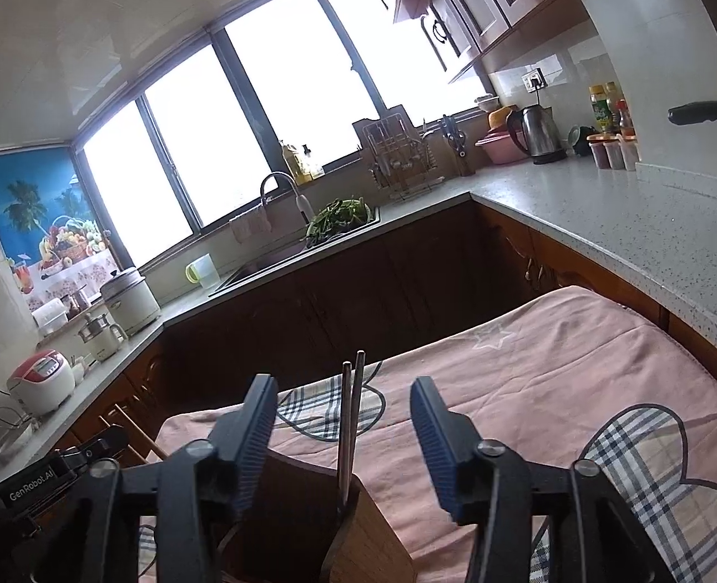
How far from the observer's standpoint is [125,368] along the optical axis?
1094 mm

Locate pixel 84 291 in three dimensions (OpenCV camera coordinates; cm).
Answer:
(-168.4, -0.3, 161.4)

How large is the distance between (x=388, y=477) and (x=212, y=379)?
1408mm

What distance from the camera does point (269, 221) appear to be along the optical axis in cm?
174.1

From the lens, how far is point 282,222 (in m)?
1.736

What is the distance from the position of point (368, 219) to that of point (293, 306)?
0.469 meters

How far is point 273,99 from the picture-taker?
5.644ft

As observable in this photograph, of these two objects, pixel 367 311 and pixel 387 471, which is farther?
pixel 367 311

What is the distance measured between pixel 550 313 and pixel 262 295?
1.103 meters

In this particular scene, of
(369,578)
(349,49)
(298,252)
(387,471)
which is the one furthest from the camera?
(349,49)

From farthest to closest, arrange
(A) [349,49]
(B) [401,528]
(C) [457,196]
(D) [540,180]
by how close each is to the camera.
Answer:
(A) [349,49], (C) [457,196], (D) [540,180], (B) [401,528]

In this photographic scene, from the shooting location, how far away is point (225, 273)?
6.117ft

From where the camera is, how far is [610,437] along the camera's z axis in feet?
0.729

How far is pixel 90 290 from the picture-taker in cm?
167.4

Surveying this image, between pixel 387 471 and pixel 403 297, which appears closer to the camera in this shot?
pixel 387 471

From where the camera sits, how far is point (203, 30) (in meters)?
1.477

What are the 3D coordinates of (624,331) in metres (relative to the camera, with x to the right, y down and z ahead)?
(0.319, 0.046, 0.315)

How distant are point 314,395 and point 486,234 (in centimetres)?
89.0

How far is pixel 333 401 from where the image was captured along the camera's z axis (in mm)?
471

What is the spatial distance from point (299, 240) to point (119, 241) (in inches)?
58.07

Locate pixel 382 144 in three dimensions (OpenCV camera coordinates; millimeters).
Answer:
(112, -658, 1438)

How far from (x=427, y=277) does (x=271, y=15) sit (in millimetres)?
1799

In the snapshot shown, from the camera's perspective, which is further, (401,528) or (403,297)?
(403,297)
